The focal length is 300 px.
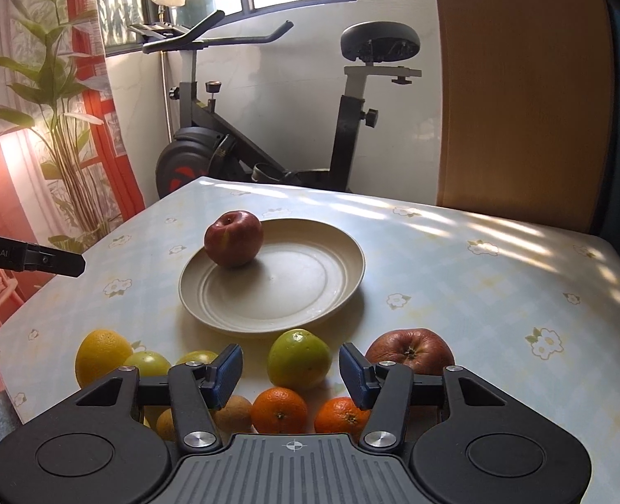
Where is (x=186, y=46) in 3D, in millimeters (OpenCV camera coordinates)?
(-377, -674, 768)

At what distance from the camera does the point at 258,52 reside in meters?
1.026

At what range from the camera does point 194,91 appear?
0.921 metres

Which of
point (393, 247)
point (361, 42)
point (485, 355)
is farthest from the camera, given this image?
point (361, 42)

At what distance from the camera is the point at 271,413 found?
0.174 m

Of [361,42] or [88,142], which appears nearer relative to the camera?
[361,42]

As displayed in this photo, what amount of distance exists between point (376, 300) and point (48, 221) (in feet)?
2.690

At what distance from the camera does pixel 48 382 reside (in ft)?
0.717

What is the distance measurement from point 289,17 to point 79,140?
83.9 cm

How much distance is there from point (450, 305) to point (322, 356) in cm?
15.4

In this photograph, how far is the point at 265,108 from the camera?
115.9 centimetres

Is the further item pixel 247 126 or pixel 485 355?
pixel 247 126

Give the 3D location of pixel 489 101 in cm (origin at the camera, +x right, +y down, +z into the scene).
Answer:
(28.1, -23.9, 37.7)

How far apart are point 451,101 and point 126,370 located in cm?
51.3

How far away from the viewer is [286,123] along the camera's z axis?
116.5 centimetres

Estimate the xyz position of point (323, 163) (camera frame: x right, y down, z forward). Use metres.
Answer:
(0.057, -0.356, 1.203)

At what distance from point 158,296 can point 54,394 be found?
174 mm

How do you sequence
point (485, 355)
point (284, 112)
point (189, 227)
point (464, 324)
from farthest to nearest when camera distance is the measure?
1. point (284, 112)
2. point (189, 227)
3. point (464, 324)
4. point (485, 355)

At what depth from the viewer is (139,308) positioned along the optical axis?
31.5 centimetres

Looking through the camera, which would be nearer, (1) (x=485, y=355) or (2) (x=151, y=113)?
(1) (x=485, y=355)

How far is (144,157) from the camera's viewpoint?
1185 mm

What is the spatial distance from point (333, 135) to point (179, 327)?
3.337 feet

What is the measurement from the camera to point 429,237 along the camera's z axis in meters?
0.392
